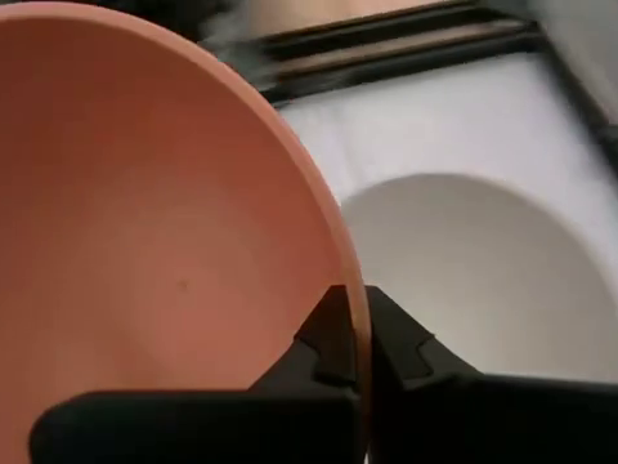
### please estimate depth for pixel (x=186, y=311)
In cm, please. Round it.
14

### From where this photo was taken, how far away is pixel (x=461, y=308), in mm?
329

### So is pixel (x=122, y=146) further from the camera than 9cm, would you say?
yes

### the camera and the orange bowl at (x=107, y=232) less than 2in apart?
no

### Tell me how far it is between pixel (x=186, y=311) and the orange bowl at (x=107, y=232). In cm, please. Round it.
4

